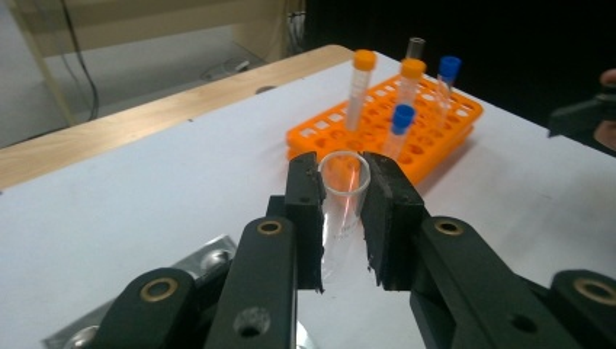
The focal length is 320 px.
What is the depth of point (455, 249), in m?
0.065
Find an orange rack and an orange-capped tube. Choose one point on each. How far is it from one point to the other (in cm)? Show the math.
Orange rack: at (321, 135), depth ≈ 32.5 cm
Orange-capped tube: at (365, 60), depth ≈ 28.0 cm
Offset in the image plane ≈ 7.2 cm
Depth offset = 32.5 - 28.0 = 4.5 cm
Total distance = sqrt(offset in the image plane^2 + depth offset^2) = sqrt(7.2^2 + 4.5^2) = 8.5 cm
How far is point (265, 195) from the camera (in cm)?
32.6
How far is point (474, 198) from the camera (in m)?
0.348
